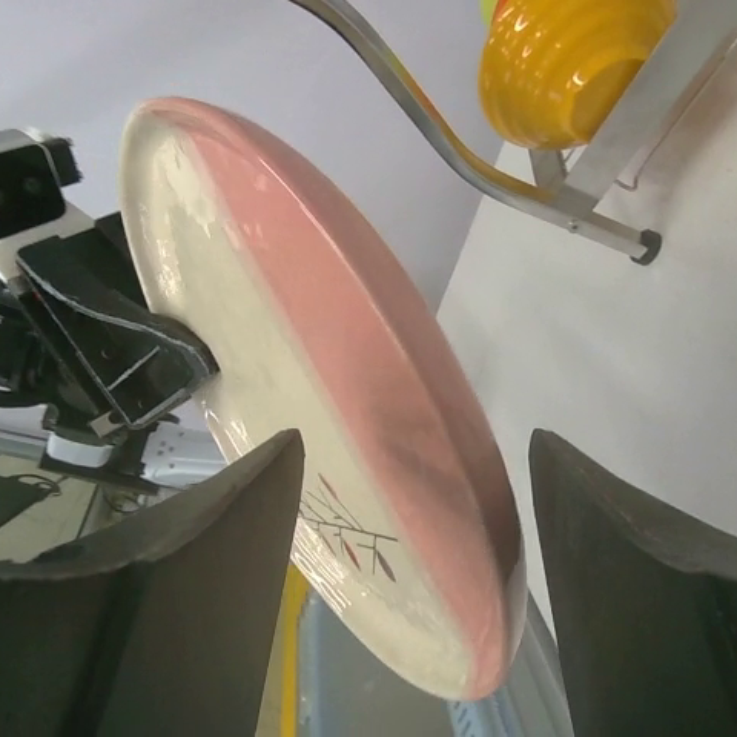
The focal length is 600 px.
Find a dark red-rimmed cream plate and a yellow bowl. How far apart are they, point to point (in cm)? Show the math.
Dark red-rimmed cream plate: pixel (407, 495), depth: about 13.9 cm
Yellow bowl: pixel (561, 60), depth: about 32.0 cm
Offset across the image: about 21.3 cm
Depth offset = 32.0 - 13.9 = 18.1 cm
Straight-line distance = sqrt(offset across the image^2 + depth offset^2) = sqrt(21.3^2 + 18.1^2) = 28.0 cm
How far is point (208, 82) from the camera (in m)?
0.696
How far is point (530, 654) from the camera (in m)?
0.404
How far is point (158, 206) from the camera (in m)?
0.206
